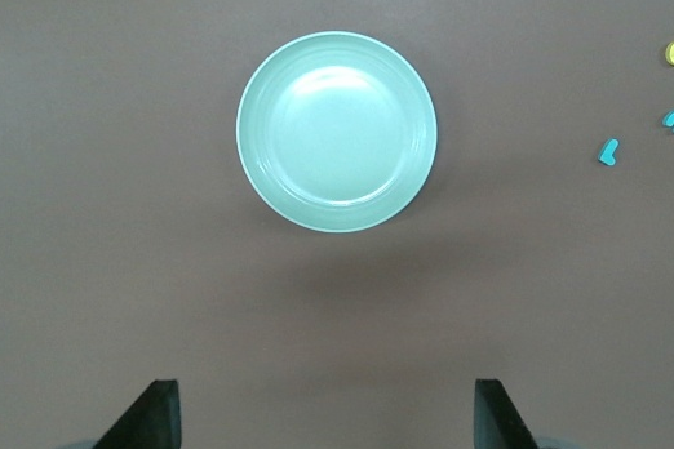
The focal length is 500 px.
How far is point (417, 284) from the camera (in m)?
0.55
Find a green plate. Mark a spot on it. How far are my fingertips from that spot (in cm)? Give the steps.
Where the fingertips would meet: at (328, 390), depth ≈ 16.4 cm
Green plate: at (337, 121), depth ≈ 50.4 cm
Ahead = object depth - fingertip depth = 50.4 - 16.4 = 34.0 cm
Right of the fingertips ≈ -1.2 cm
Down from the fingertips ≈ -14.2 cm
Distance = sqrt(ahead^2 + right^2 + down^2) = sqrt(34.0^2 + (-1.2)^2 + (-14.2)^2) = 36.9 cm
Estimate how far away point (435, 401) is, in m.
0.58
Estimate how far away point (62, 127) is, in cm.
51.7
